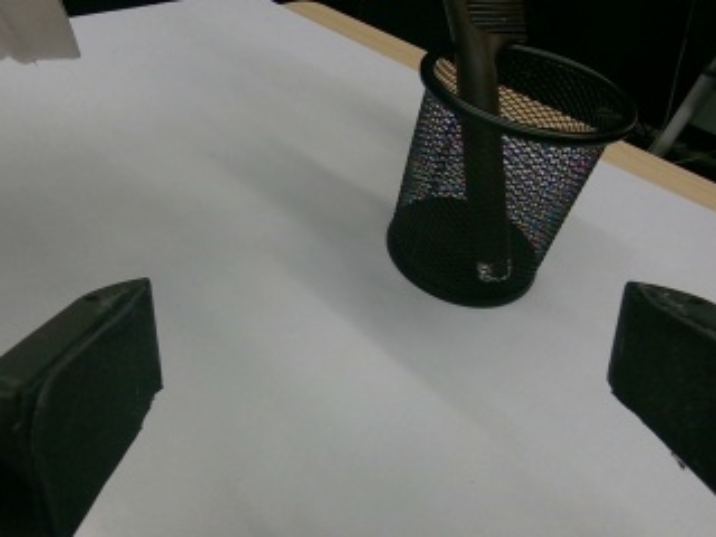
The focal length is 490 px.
- how far is it the point at (493, 379) to the point at (567, 419)
(Unit: cm)
- approximately 3 cm
- Work out how far the point at (649, 238) is from the camera's viewpoint. (Unit: cm)
- approximately 31 cm
- What's the 3D distance the point at (520, 312) to the point at (647, 256)? (Unit: cm)
- approximately 11 cm
